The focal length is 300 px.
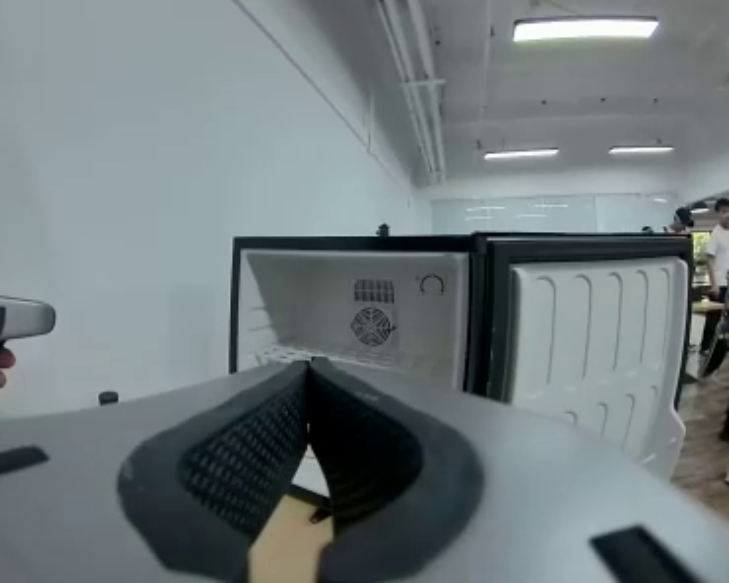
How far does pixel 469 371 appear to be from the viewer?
35.1 centimetres

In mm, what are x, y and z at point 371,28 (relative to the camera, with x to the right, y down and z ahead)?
(144, -2216, 1924)

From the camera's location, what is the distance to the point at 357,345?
0.633 meters

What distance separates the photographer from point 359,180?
1981 mm

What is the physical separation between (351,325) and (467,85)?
3673 mm

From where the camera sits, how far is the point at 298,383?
0.359 ft

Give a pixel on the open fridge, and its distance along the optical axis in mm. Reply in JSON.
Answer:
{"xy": [365, 302], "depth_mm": 625}

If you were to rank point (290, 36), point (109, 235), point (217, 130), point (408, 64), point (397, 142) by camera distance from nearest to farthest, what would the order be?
point (109, 235), point (217, 130), point (290, 36), point (408, 64), point (397, 142)

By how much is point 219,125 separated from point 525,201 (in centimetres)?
462.2

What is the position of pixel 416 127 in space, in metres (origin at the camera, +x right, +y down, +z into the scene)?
(0.610, -1.711, 2.851)

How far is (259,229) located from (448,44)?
293.2cm

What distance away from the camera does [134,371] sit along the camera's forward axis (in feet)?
1.890

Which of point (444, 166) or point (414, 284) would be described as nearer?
point (414, 284)

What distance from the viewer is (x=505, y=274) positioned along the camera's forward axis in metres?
0.314

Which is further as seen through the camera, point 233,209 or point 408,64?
point 408,64

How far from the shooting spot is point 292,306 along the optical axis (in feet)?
2.071

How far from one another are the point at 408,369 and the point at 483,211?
4492mm

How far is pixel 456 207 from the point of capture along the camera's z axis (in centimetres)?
454.2
